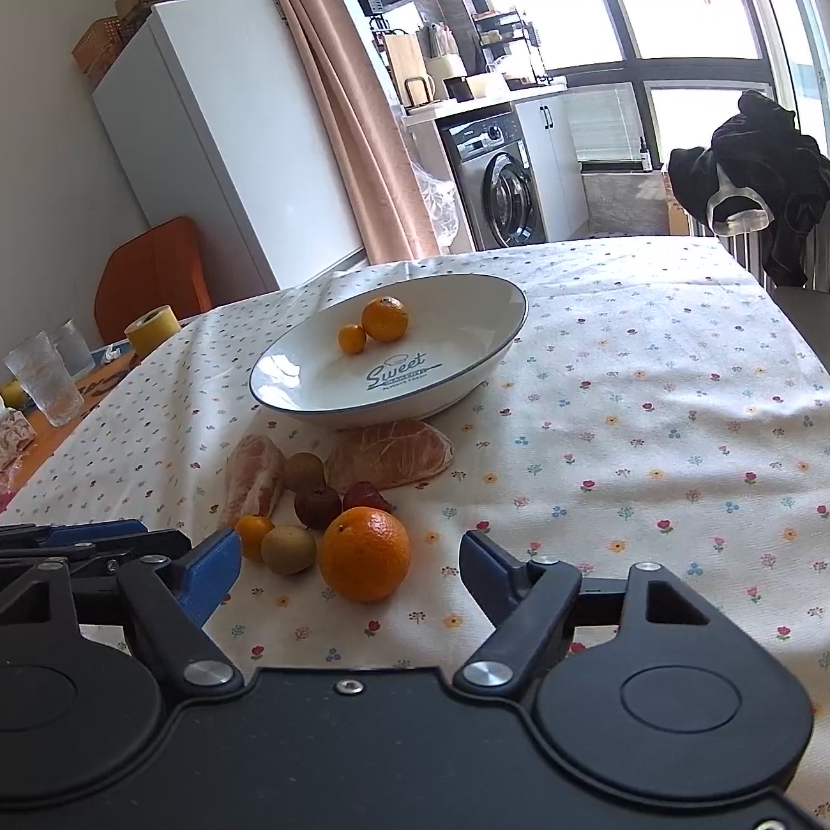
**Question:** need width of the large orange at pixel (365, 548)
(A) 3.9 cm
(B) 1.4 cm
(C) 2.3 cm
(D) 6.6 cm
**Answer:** (A)

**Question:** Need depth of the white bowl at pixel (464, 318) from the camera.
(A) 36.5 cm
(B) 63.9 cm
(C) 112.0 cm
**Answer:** (A)

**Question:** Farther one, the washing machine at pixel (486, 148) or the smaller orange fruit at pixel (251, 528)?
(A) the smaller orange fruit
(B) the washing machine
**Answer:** (B)

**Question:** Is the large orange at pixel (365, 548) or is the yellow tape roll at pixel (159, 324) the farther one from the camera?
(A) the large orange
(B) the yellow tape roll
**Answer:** (B)

